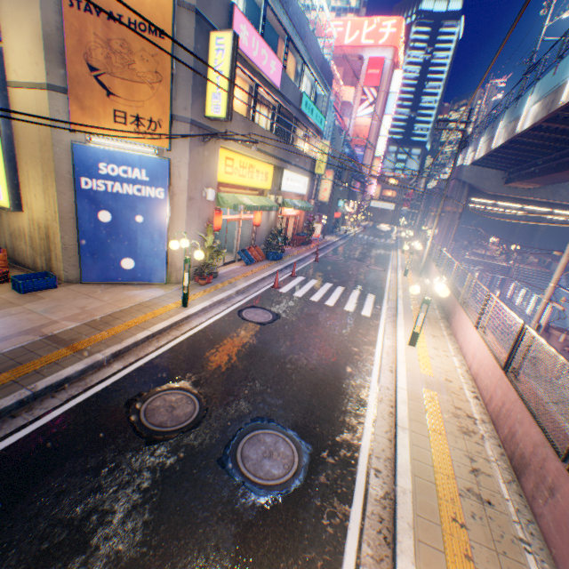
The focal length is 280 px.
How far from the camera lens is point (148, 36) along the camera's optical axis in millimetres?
8141

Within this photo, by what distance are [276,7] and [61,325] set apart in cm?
1510

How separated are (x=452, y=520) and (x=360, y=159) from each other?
181 feet

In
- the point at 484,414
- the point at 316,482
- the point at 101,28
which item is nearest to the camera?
the point at 316,482

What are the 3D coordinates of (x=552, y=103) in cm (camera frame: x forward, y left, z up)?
(1316, -1240, 837)

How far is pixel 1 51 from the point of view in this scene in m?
8.04

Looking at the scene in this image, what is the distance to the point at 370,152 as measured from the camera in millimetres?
51562

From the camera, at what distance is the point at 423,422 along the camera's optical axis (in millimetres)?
5883

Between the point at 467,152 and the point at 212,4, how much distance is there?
31025 mm

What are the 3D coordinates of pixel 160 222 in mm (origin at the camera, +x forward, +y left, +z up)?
(9930, 4329, 2157)

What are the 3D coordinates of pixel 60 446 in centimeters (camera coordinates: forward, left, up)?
(442, 348, -252)

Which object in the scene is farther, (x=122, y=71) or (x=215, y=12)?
(x=215, y=12)

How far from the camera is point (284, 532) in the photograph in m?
3.78

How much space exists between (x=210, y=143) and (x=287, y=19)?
27.5 ft

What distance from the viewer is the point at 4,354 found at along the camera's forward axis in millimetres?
5871

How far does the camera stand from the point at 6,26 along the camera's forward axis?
7.86 metres

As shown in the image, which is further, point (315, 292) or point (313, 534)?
point (315, 292)

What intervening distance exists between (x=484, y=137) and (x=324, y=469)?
99.6 feet

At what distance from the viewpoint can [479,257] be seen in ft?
110

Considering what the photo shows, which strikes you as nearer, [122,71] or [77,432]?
[77,432]

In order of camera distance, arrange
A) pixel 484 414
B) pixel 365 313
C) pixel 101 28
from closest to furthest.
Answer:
pixel 484 414 → pixel 101 28 → pixel 365 313

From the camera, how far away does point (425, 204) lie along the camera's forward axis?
6197 centimetres

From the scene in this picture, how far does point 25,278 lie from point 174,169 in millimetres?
5776
